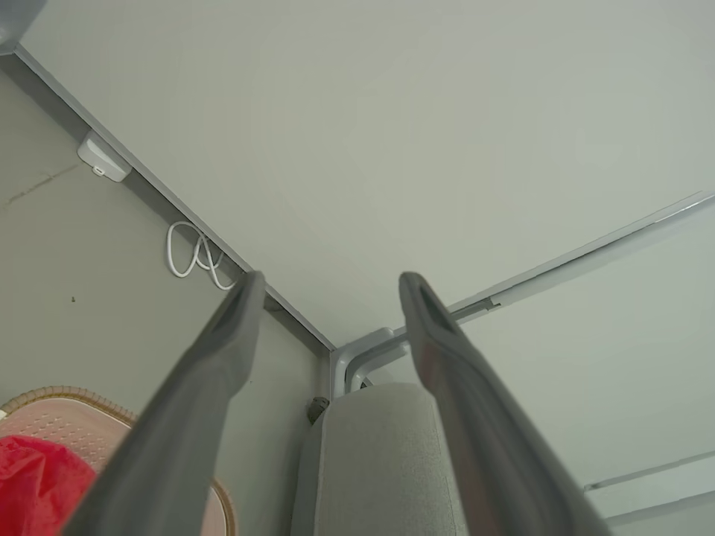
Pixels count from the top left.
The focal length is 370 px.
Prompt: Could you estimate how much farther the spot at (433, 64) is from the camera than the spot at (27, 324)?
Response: 119 millimeters

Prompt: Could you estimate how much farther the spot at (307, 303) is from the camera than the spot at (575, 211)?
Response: 154 millimeters

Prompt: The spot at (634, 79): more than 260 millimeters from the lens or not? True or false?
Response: true

